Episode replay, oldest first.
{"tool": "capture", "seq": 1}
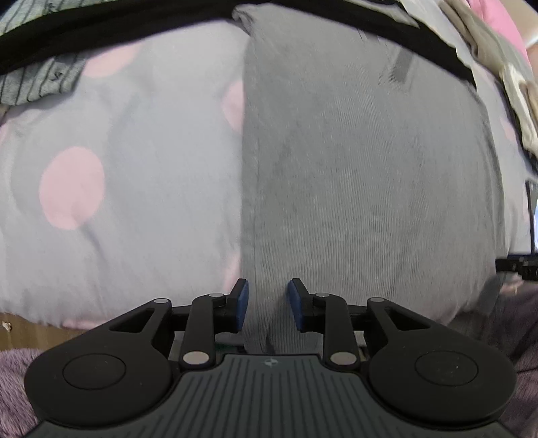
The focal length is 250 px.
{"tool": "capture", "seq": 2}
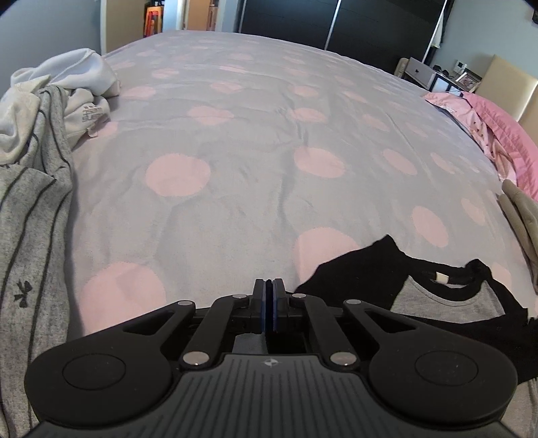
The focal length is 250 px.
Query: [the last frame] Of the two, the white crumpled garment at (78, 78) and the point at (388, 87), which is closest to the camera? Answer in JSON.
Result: {"estimate": "white crumpled garment at (78, 78)"}
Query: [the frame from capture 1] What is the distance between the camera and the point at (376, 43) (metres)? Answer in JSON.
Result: {"estimate_m": 0.239}
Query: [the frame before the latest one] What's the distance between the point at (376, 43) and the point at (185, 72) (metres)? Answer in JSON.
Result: {"estimate_m": 0.240}
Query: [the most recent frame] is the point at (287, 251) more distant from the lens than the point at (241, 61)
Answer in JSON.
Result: {"estimate": false}
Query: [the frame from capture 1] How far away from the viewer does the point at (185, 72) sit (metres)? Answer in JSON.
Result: {"estimate_m": 0.188}
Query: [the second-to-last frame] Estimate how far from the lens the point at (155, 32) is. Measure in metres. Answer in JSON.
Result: {"estimate_m": 0.186}
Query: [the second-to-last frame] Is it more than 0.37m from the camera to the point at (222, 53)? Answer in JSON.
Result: {"estimate": false}
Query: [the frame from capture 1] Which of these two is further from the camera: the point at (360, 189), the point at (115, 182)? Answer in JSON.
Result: {"estimate": "point at (360, 189)"}
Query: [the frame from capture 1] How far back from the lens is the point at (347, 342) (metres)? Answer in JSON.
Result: {"estimate_m": 0.067}
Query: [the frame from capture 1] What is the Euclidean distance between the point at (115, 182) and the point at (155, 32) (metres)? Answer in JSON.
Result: {"estimate_m": 0.171}
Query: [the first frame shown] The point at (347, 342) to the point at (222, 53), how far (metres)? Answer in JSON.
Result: {"estimate_m": 0.248}
